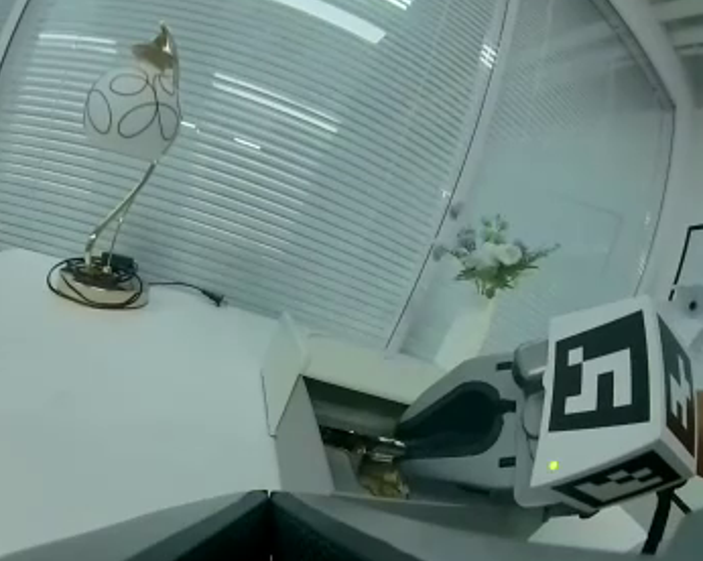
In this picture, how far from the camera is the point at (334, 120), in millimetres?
646 millimetres

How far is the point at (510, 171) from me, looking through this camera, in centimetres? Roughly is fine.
82 centimetres

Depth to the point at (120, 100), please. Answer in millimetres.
273 millimetres

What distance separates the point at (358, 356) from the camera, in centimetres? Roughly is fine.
33 centimetres

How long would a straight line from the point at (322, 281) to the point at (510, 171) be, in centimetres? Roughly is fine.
59 centimetres

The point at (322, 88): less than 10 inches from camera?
No

